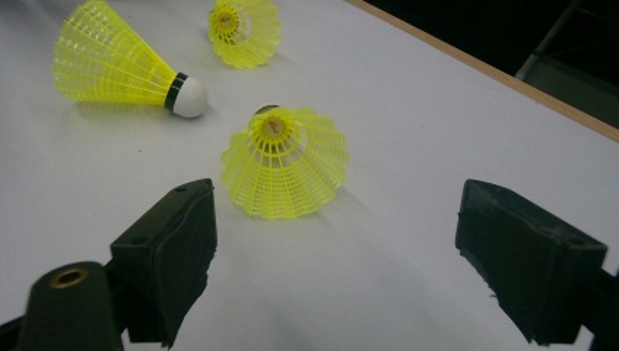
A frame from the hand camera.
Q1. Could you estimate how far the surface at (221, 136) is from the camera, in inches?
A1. 8.5 inches.

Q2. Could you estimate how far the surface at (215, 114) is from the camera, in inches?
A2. 9.1 inches.

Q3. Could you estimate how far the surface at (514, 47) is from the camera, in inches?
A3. 55.9 inches.

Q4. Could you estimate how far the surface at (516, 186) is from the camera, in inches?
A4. 9.4 inches.

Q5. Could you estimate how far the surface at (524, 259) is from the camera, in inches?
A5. 2.8 inches.

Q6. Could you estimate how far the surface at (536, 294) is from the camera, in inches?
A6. 2.7 inches.

